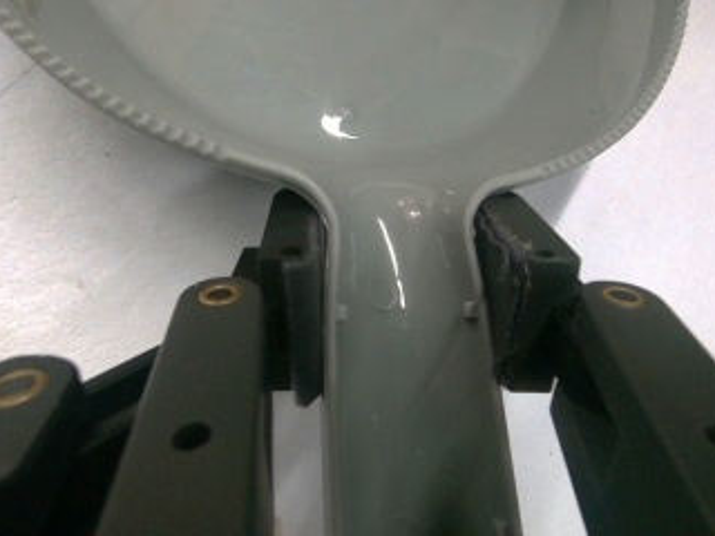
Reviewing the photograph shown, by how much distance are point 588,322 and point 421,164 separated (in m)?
0.06

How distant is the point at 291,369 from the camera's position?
0.09 meters

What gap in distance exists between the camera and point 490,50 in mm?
138

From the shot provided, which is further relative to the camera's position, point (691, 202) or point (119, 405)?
point (691, 202)

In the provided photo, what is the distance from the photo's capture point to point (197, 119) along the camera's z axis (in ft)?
0.33

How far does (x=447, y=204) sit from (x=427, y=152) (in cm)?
3.0

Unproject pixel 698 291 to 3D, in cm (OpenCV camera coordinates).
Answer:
(10.6, 0.7, 14.9)

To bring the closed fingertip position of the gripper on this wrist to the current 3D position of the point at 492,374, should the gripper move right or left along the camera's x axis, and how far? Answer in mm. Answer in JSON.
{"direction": "right", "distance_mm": 18}

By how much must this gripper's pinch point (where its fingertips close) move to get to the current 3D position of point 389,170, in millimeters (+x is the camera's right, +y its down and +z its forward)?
(2, -17, 1)

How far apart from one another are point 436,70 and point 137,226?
0.09 meters

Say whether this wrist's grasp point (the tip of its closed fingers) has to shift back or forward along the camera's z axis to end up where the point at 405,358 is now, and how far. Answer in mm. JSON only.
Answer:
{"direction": "back", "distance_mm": 22}

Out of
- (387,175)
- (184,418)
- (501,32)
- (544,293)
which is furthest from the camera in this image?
(501,32)

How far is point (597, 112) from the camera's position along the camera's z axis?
11.4 cm

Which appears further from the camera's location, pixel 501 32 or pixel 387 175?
pixel 501 32

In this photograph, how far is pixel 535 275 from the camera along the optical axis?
0.08 meters

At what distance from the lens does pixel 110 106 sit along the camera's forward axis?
0.08 meters

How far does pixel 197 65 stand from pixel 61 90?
0.04 metres

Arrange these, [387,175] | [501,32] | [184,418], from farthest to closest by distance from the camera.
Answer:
[501,32] > [387,175] > [184,418]

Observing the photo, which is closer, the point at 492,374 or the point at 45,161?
the point at 492,374

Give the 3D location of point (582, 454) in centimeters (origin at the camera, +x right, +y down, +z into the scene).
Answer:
(3.4, 2.9, 7.3)

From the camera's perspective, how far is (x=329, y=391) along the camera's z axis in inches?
3.34

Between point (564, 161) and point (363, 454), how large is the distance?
74 millimetres

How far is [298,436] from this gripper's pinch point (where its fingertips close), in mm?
49

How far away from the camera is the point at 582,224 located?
0.14 metres

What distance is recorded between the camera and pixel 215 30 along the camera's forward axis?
117 millimetres

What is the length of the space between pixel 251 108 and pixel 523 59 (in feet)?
0.26

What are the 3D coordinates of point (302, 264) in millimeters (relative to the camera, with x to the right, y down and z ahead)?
(-9, -1, 79)
